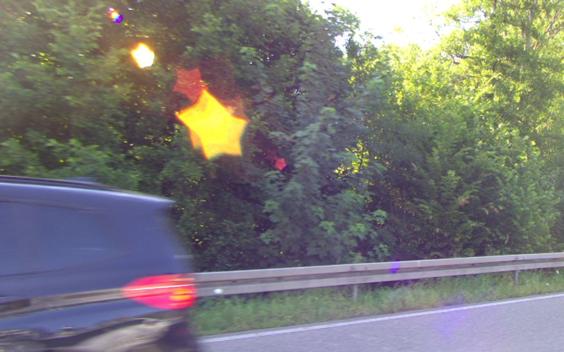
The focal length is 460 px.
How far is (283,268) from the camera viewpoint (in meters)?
3.26

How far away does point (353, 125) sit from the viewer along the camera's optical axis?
8.73 m

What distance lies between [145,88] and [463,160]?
7.41 meters

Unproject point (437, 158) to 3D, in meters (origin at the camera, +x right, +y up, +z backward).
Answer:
(3.69, 0.41, -10.70)

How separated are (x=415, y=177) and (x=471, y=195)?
141cm

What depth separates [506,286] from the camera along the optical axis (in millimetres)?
8059

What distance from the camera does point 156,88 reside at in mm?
8904

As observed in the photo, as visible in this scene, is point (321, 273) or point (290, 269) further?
point (321, 273)

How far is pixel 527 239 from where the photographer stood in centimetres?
1020

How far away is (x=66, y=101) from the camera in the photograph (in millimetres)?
7996

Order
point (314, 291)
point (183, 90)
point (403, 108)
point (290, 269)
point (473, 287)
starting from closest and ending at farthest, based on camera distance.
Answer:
point (290, 269), point (314, 291), point (473, 287), point (183, 90), point (403, 108)

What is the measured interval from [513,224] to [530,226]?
442 mm

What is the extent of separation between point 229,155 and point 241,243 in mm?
6747

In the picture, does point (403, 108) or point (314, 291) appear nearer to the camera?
point (314, 291)

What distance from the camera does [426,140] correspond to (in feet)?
39.4

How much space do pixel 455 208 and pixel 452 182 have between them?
2.07 m

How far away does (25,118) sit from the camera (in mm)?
8950

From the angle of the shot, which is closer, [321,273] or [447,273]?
[321,273]

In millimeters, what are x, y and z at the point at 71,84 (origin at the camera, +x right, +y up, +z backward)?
(-3088, 1279, -7442)

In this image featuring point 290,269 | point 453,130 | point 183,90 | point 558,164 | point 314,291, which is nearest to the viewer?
point 290,269

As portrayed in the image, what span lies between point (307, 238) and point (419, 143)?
4.57m

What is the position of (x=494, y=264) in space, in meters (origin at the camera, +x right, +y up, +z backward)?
(4.11, -1.64, -8.50)

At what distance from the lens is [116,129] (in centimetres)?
944
